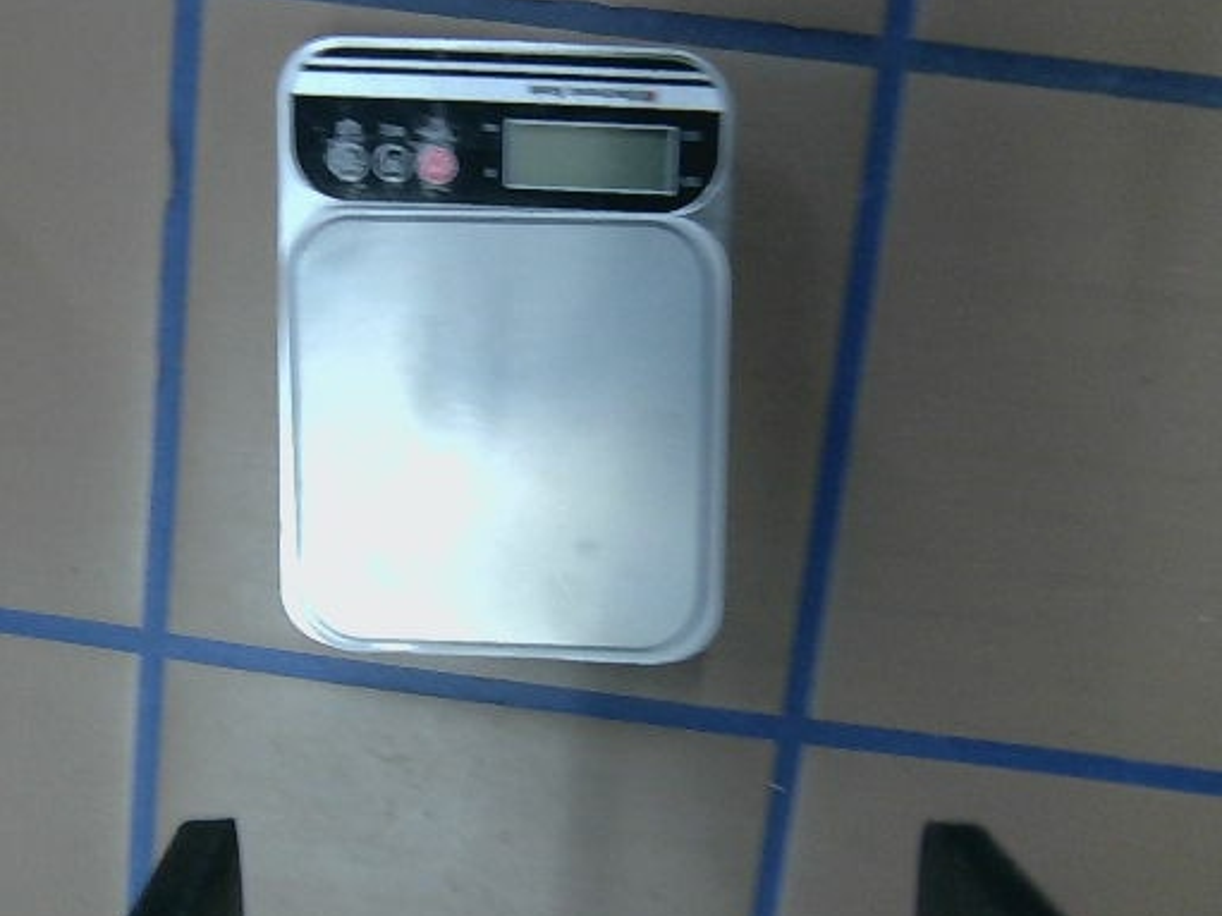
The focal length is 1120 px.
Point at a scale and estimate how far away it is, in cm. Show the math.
Pixel: (500, 257)
Edge pixels: (496, 654), (506, 44)
Size in the image = √((506 − 496)² + (654 − 44)²) = 610 px
Real size ≈ 20.5 cm
Distance from the camera = focal length × real size ÷ size in the image = 1120 × 20.5 ÷ 610 = 37.6 cm
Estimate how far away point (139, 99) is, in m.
0.383
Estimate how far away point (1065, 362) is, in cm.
39.7
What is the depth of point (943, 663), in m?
0.422
